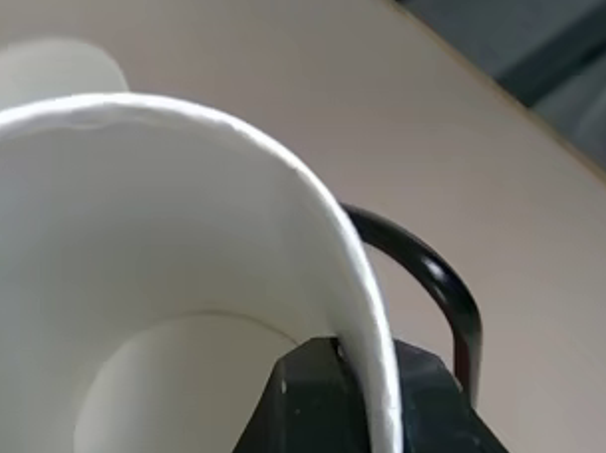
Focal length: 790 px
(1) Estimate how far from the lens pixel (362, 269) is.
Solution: 7.0 centimeters
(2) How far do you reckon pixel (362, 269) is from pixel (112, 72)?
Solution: 19.3 centimeters
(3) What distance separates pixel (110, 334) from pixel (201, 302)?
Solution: 1.6 centimeters
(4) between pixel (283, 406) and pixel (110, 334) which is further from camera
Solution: Pixel (110, 334)
